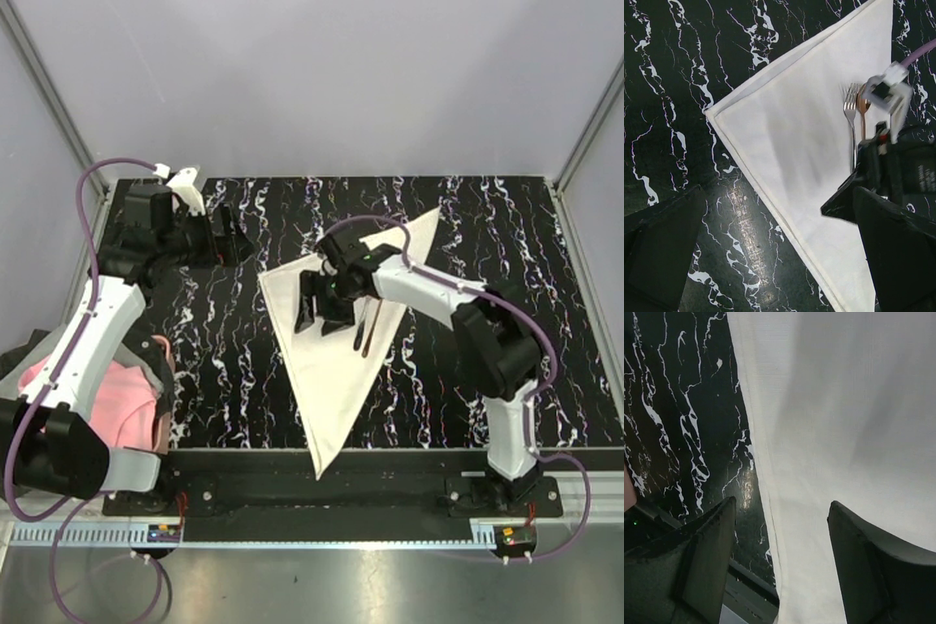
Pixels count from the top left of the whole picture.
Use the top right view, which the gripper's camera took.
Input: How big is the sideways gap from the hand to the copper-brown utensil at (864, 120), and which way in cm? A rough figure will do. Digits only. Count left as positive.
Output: -15
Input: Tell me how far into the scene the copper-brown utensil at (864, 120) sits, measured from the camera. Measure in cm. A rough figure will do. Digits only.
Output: 47
